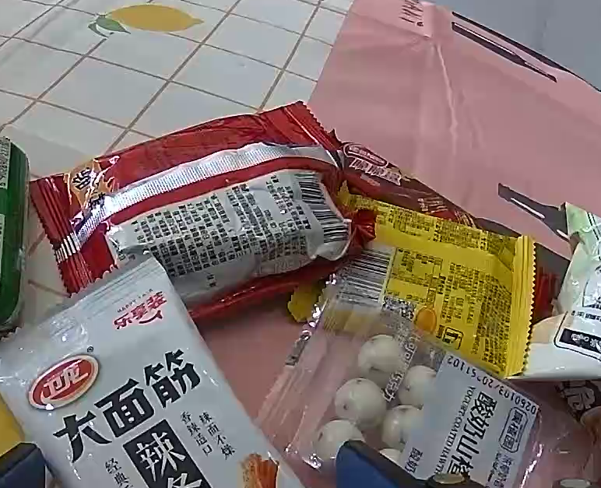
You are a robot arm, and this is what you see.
> How far does the camera sit from the point at (331,179) (cm)? No need to be exact.
23 centimeters.
> how far away is the point at (497,14) from the camera in this shot
Use cm. No need to be exact.
Roughly 152 centimeters from the viewpoint.
> How far off is the point at (497,14) from the point at (126,89) (cm)? No need to be exact.
They're about 153 centimeters apart.
> Is the point at (542,254) or the point at (22,248) the nearer one?
That would be the point at (22,248).
> Which is nearer to us in this shot, the point at (118,396) or the point at (145,53)?
The point at (118,396) is closer.
> 36 centimeters — is the point at (126,89) closer than that to the camera? True or false?
true
